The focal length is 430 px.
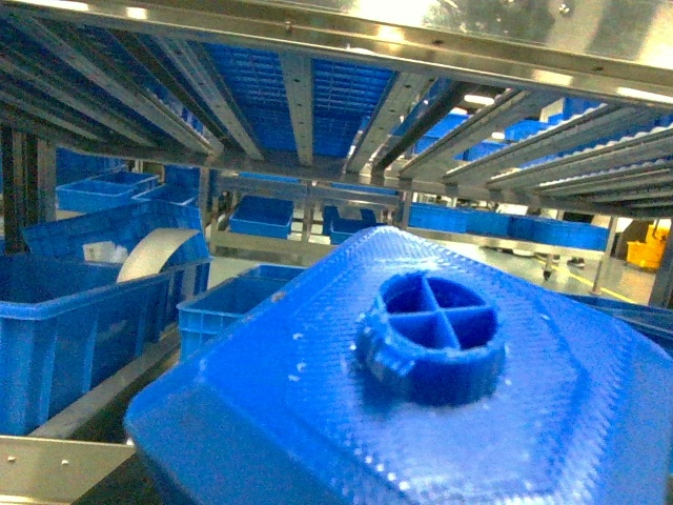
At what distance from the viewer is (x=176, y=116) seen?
3.242ft

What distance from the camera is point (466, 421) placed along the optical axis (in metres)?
0.064

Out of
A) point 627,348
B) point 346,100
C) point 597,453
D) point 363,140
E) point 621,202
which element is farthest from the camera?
point 621,202

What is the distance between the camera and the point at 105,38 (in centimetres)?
61.7

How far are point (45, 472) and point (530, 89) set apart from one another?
0.678 metres

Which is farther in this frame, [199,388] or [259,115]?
[259,115]

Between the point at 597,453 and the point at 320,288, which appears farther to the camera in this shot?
the point at 320,288

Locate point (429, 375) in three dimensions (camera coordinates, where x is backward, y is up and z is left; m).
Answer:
(-0.065, -0.017, -0.012)

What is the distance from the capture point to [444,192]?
1346 millimetres

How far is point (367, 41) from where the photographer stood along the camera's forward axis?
401 millimetres

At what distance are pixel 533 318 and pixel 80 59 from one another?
2.418 ft

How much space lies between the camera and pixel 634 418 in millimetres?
68

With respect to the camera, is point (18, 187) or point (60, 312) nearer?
point (60, 312)

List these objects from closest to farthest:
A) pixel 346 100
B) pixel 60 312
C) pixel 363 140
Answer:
pixel 60 312 < pixel 346 100 < pixel 363 140

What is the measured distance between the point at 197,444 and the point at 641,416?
0.072 meters

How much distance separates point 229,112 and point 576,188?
0.975 meters

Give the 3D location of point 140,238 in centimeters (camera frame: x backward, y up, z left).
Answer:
(-100.0, 5.5, 48.8)

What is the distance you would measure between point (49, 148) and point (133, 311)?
2.368 feet

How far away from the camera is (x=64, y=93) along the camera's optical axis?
810 millimetres

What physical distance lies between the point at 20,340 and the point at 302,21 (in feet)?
1.545

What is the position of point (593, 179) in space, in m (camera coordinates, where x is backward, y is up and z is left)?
(-1.106, 0.215, -0.643)

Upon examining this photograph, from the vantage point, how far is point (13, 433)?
501 mm

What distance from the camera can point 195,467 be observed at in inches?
2.54
